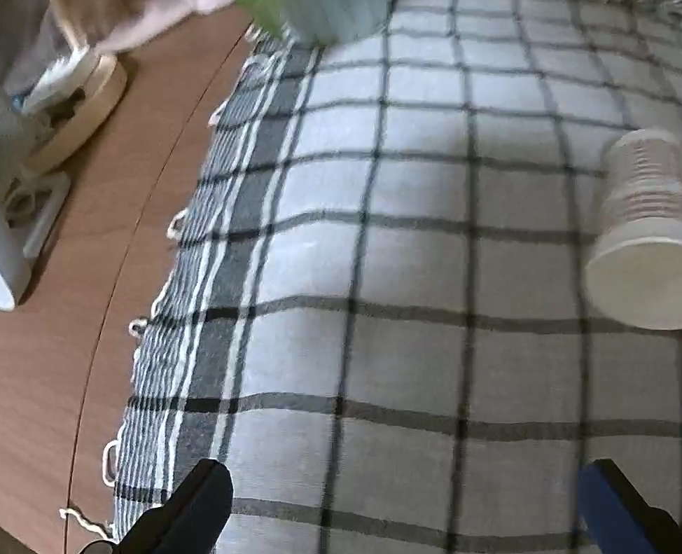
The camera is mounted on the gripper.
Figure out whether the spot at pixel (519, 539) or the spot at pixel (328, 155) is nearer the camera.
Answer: For the spot at pixel (328, 155) versus the spot at pixel (519, 539), closer to the camera is the spot at pixel (519, 539).
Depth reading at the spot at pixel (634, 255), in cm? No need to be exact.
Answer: The spot at pixel (634, 255) lies at roughly 15 centimeters from the camera.
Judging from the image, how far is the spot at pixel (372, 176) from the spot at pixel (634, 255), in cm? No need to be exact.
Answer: The straight-line distance between the spot at pixel (372, 176) and the spot at pixel (634, 255) is 16 centimeters.
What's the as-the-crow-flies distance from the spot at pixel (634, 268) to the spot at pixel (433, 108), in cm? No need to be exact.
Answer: The straight-line distance between the spot at pixel (634, 268) and the spot at pixel (433, 108) is 18 centimeters.
